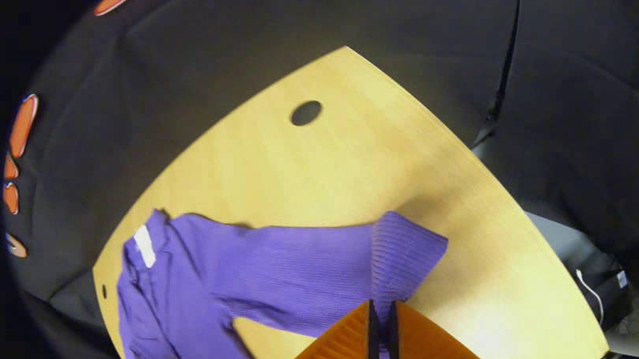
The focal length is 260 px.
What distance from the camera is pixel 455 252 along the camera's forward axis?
0.213 meters

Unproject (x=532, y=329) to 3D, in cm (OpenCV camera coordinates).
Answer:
(20.1, 16.7, 13.8)

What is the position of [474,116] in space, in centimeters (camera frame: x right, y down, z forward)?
(50.7, -25.8, 71.5)

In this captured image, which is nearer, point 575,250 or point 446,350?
point 446,350

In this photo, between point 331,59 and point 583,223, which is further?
point 583,223

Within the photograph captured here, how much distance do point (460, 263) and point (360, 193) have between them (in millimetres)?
143

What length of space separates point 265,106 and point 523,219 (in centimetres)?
44.5

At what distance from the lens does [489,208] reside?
219 millimetres

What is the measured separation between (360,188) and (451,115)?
601mm

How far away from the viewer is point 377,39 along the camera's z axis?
1.361ft

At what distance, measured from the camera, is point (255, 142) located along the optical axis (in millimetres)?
408

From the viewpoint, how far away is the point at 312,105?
0.394 metres

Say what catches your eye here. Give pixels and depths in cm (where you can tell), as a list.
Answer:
- table (340, 164): 32.0 cm
- white label (143, 245)

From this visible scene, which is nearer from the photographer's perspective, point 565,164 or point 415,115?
point 415,115

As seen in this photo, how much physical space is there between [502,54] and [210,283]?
2.609ft

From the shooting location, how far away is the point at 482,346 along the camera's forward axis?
0.155 m

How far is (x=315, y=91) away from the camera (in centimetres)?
41.0

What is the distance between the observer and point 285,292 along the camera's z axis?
0.267 metres
